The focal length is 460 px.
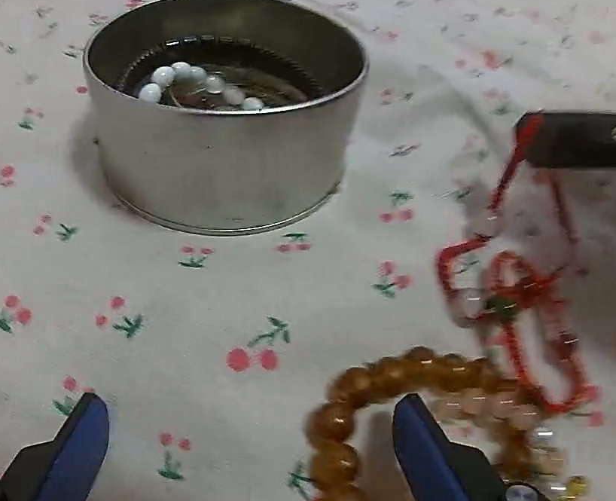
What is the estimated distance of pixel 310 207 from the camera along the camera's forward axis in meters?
0.162

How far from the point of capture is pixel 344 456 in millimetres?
112

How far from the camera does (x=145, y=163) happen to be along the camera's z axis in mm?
134

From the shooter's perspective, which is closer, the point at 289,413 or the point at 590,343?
the point at 289,413

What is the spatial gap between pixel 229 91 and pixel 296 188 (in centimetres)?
5.3

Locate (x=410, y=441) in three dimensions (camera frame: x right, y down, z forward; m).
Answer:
(0.025, 0.044, 0.100)

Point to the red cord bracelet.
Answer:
(522, 310)

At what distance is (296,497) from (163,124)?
106mm

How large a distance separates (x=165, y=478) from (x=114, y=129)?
102 millimetres

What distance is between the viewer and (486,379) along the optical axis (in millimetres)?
132

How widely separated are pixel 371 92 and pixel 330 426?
6.02 inches

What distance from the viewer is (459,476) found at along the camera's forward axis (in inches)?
3.15

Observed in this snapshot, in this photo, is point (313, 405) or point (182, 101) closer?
point (313, 405)

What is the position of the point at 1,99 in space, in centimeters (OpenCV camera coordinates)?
(-14.1, -7.5, 17.6)

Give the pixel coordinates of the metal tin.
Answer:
(224, 152)

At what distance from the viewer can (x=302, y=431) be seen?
0.116 m

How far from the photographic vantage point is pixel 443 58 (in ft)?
0.742

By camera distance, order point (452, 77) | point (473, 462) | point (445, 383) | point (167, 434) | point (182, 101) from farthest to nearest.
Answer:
1. point (452, 77)
2. point (182, 101)
3. point (445, 383)
4. point (167, 434)
5. point (473, 462)

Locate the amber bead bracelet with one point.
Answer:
(349,453)

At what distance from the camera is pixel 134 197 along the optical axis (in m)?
0.148
